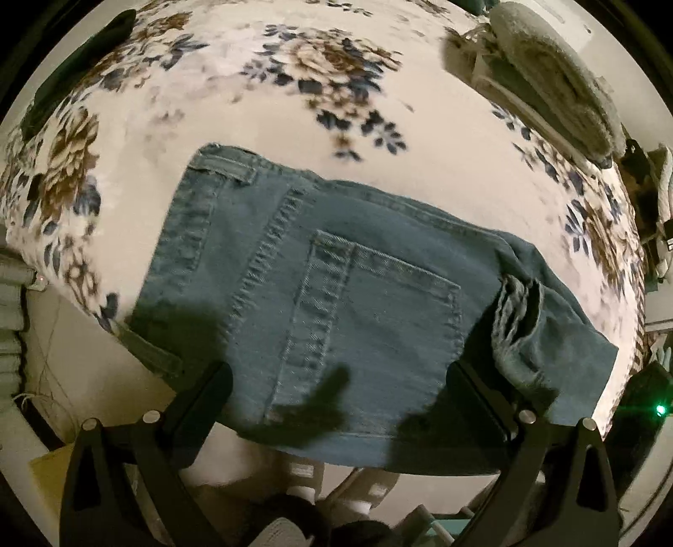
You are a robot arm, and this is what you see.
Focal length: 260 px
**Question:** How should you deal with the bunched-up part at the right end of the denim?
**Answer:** Pinch the bunched fabric gently, lift it a little and pull it outward until it lies flat.

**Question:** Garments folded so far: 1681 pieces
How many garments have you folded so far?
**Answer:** 1681 pieces

**Question:** Distance of the floral bedspread at (261, 110) relative to the spot at (446, 187)? Roughly is fine.
**Answer:** 18 cm

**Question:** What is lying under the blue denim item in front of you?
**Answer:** A floral-patterned cover

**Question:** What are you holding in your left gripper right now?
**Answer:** Nothing, its jaws are open

